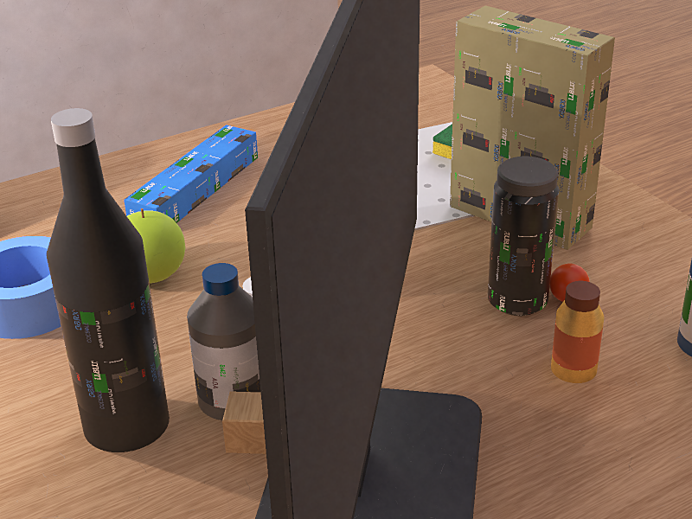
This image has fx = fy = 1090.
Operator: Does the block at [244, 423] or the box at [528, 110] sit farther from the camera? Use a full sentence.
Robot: Out of the block at [244, 423] and the box at [528, 110], the one further from the camera is the box.
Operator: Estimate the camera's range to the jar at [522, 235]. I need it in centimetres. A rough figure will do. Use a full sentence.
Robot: The depth at the jar at [522, 235] is 103 cm.
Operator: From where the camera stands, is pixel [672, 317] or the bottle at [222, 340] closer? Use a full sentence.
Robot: Comparing how far pixel [672, 317] and the bottle at [222, 340] are from the camera, the nearer is the bottle at [222, 340].
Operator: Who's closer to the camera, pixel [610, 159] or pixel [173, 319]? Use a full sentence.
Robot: Looking at pixel [610, 159] and pixel [173, 319], what sits nearer the lens is pixel [173, 319].
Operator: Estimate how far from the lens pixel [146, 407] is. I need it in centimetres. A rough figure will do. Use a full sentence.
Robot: The picture puts pixel [146, 407] at a depth of 93 cm.
